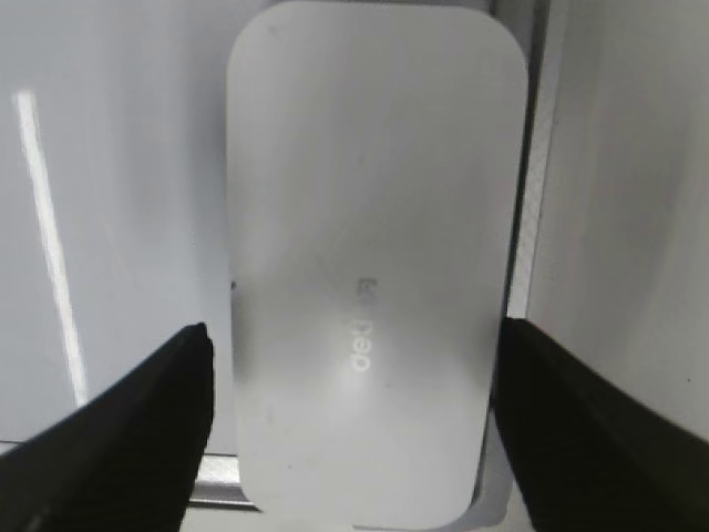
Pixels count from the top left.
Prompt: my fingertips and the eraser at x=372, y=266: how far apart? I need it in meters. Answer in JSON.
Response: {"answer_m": 0.022}

